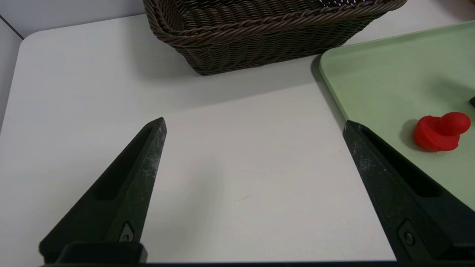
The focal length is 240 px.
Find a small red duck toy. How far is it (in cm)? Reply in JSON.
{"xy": [439, 130], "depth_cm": 26.7}
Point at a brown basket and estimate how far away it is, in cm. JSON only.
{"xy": [230, 34], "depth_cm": 23.6}
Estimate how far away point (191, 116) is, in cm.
30.9
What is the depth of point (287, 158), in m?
0.281
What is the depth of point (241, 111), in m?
0.312
